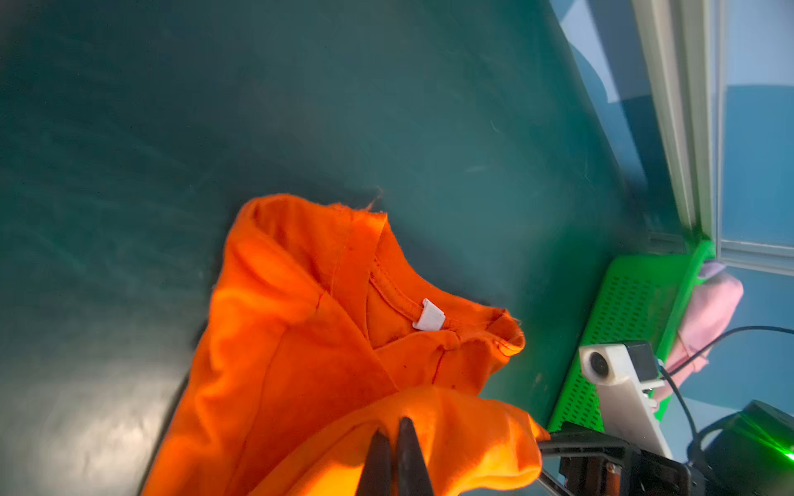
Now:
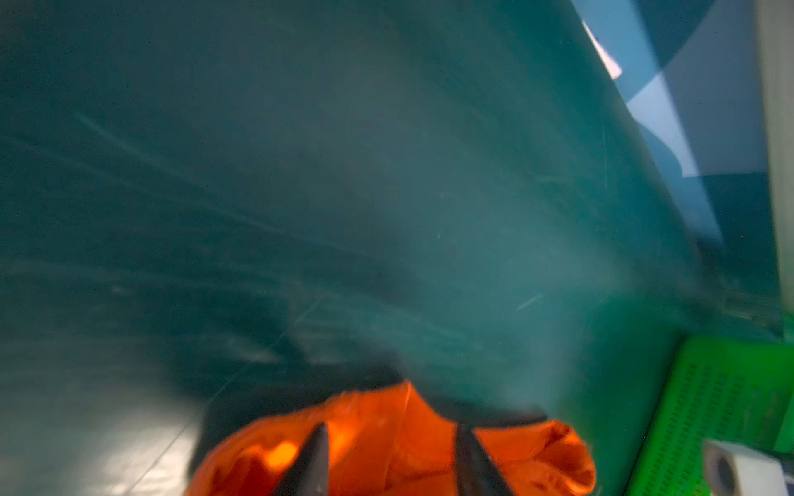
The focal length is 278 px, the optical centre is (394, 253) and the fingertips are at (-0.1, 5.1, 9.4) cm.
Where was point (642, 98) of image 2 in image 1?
[572, 20]
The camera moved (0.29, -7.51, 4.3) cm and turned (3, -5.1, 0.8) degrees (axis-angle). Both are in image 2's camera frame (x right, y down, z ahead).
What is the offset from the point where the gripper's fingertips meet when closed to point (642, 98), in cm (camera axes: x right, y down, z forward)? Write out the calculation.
Same point in image 1: (572, 20)
Lens distortion: small, but non-square pixels can throw off triangulation
Depth by eye ≈ 18.1 cm
Right of the camera ≈ 16.2 cm
Down from the camera ≈ -9.5 cm
From the fingertips = (right, down, depth) - fingertips = (16.2, -9.5, 18.1) - (-0.1, 5.1, 9.4) = (16.3, -14.6, 8.7) cm
Between the fingers? no
